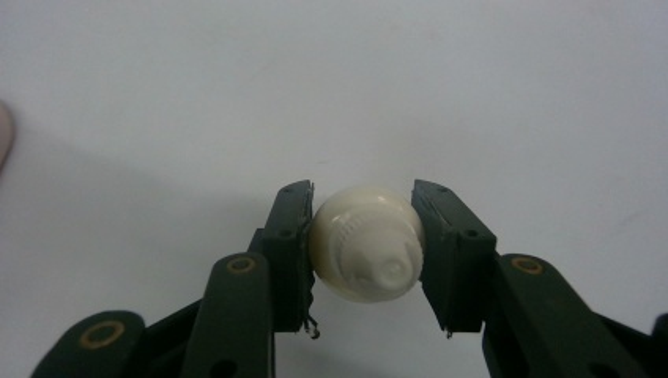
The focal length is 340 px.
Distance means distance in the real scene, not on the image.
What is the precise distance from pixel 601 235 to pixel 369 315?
121mm

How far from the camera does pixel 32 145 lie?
159mm

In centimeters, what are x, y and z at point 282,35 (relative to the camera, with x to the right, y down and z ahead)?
(-2.5, -7.5, 16.7)

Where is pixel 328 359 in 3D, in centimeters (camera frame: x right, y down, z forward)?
(-0.2, 8.0, 15.9)

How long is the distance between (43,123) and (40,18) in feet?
0.17

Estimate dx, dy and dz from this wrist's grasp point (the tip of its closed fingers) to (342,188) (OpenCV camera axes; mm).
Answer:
(-4, -7, 51)

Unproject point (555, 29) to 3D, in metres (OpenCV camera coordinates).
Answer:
(0.113, -0.081, 0.172)

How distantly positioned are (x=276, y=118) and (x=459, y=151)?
0.09 meters

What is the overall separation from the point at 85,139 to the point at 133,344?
0.14m

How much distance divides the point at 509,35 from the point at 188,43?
0.16m

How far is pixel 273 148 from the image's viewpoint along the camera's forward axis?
0.16 m

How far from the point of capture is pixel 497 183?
16.7 cm

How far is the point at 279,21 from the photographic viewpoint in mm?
167

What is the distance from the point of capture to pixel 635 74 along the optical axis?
0.17 m

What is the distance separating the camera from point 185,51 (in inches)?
6.47

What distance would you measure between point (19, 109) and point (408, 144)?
0.604 ft

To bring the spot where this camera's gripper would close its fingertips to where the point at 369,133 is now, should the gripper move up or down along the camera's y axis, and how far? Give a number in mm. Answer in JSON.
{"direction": "up", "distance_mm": 33}

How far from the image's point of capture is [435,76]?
16.8 cm

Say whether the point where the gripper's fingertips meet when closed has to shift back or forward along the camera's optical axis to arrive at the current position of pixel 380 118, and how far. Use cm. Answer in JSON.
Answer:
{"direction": "forward", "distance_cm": 5.4}

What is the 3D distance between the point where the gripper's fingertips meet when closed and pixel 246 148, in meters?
0.07

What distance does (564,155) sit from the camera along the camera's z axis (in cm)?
16.9

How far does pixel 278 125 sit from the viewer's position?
16.4 cm
